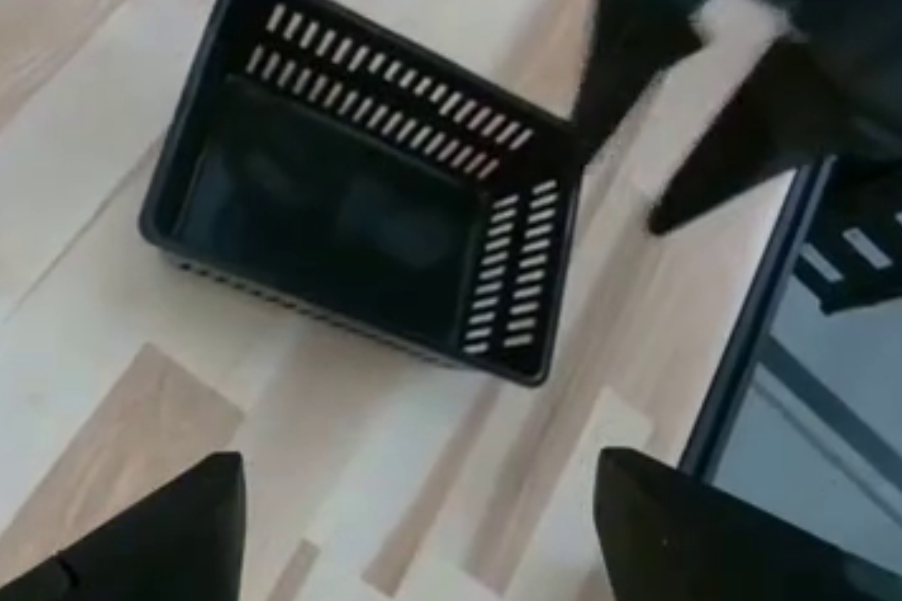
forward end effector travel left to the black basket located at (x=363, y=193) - 25.9 centimetres
